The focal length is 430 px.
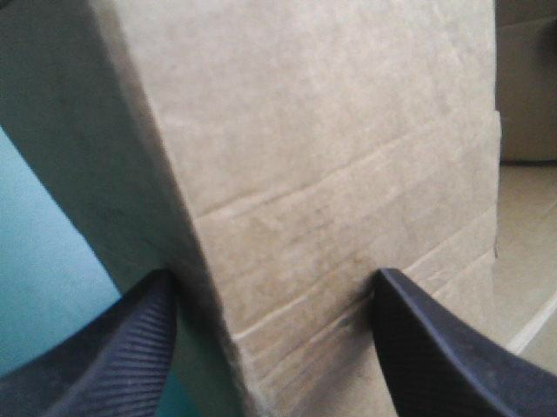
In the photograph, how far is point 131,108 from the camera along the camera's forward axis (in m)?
0.075

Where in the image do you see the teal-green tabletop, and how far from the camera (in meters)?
(35,261), 0.323 meters

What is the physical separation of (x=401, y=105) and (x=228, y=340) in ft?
0.239

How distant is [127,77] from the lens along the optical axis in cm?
7.3

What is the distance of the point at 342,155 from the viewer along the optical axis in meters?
0.103

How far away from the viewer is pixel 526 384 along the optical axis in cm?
6.6

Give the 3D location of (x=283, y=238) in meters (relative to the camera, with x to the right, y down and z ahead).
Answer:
(0.002, 0.012, 0.097)

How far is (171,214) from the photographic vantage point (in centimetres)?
8.8

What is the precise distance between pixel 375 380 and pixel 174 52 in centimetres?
11.2

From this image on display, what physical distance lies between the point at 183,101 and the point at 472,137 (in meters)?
0.099

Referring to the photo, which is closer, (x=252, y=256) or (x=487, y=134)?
(x=252, y=256)

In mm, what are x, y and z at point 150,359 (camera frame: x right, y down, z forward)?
(-28, 39, 97)

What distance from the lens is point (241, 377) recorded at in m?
0.102

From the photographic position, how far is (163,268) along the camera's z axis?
11.4 centimetres

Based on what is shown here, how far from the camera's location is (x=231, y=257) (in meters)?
0.090

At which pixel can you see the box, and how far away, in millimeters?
(331, 130), 100 millimeters

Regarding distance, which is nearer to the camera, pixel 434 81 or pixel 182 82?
pixel 182 82

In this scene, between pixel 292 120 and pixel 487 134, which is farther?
pixel 487 134

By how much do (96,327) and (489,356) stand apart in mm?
73
